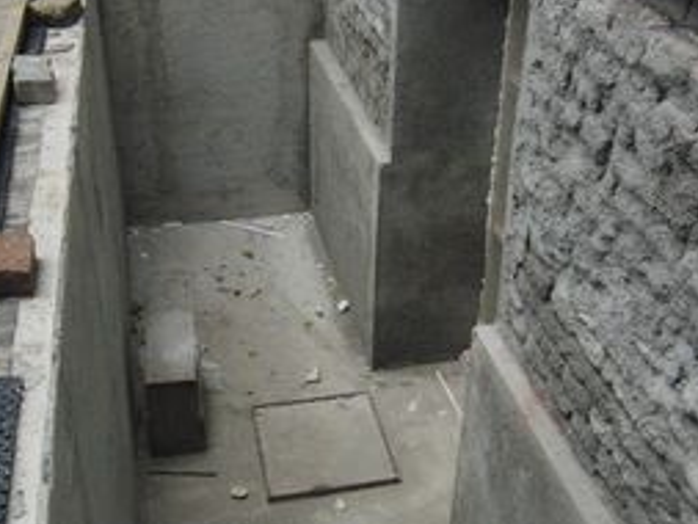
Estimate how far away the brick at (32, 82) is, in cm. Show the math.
Edges: (34, 54), (34, 105)
Actual span ≈ 14.6 cm
Span in the image = 105 - 54 = 51 px
Focal length ≈ 870 px
Distance = focal length · actual span / span in the image = 870 · 14.6 / 51 = 249.1 cm
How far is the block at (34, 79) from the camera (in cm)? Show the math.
Edges: (34, 54), (34, 105)
Actual span ≈ 14.5 cm
Span in the image = 105 - 54 = 51 px
Distance = focal length · actual span / span in the image = 870 · 14.5 / 51 = 247.4 cm
